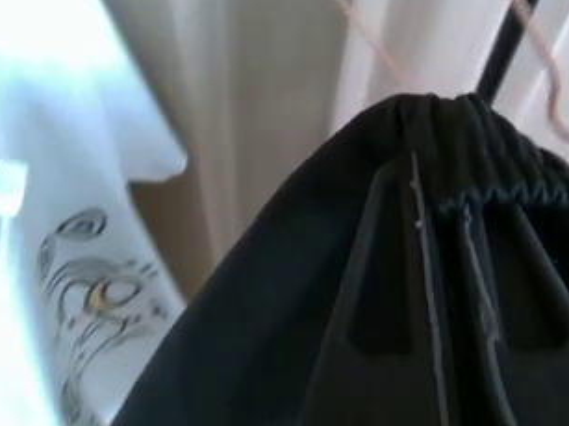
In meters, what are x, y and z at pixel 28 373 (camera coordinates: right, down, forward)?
(-0.146, 0.093, 0.386)

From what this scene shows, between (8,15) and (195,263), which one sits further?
(195,263)

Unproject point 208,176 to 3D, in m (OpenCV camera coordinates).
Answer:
(-0.086, -0.044, 0.738)

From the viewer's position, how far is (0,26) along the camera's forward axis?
1.161ft

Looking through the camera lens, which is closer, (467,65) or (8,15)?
(8,15)

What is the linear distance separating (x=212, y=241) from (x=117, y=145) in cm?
26.5

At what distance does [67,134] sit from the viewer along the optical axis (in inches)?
17.20

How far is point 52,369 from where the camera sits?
1.407 ft

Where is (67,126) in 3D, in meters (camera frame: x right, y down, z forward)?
(-0.142, -0.059, 0.435)

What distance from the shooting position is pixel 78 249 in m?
0.51

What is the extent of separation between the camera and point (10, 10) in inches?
14.40

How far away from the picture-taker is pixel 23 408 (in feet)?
1.24

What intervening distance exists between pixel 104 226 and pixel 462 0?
19.57 inches

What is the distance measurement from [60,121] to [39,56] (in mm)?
44

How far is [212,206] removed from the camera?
0.78 metres

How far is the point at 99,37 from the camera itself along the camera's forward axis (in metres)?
0.51

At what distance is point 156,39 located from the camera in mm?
562

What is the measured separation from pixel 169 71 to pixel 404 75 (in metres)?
0.36

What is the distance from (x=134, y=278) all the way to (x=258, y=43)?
28.5cm

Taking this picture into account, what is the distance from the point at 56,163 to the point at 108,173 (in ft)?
0.21
